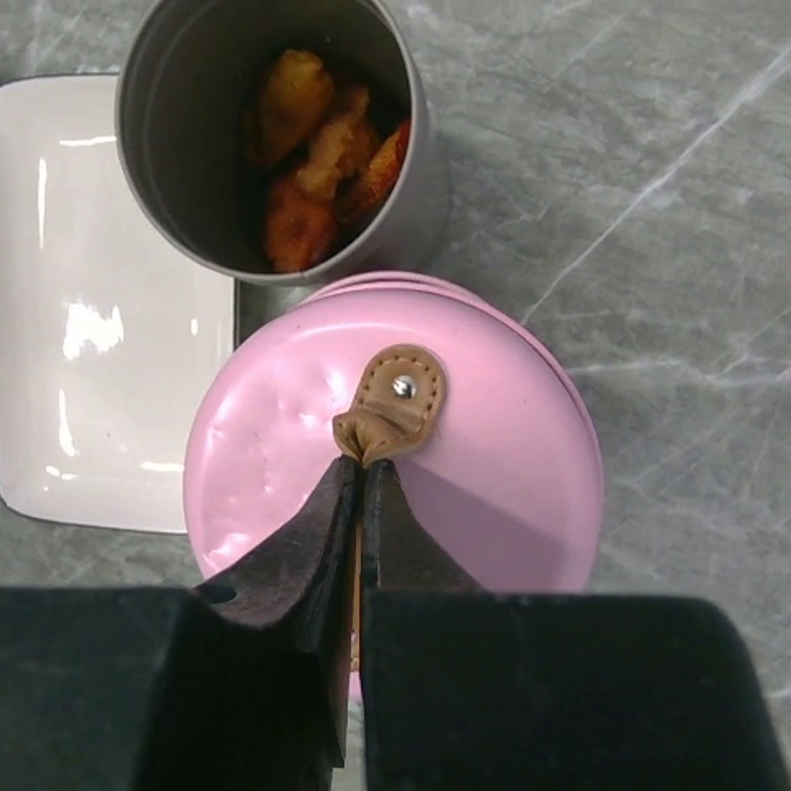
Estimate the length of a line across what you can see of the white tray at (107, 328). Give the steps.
Actual span ≈ 25.1 cm
Edges: (100, 76), (119, 526)
Span in the image = √((119 - 100)² + (526 - 76)²) = 450 px
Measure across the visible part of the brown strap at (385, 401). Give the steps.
Actual span ≈ 1.9 cm
Edges: (359, 385), (431, 431)
Span in the image = √((431 - 359)² + (431 - 385)²) = 85 px
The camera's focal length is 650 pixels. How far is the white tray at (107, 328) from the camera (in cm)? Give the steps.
Depth = focal length × actual span / span in the image = 650 × 25.1 / 450 = 36.3 cm
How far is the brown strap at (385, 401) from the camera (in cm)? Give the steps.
Depth = focal length × actual span / span in the image = 650 × 1.9 / 85 = 14.5 cm
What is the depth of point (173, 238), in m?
0.220
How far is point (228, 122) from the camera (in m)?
0.293
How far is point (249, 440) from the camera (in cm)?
16.0
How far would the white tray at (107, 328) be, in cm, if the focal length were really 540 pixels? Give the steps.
Depth = focal length × actual span / span in the image = 540 × 25.1 / 450 = 30.1 cm
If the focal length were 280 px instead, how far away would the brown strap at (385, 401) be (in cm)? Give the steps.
Depth = focal length × actual span / span in the image = 280 × 1.9 / 85 = 6.3 cm
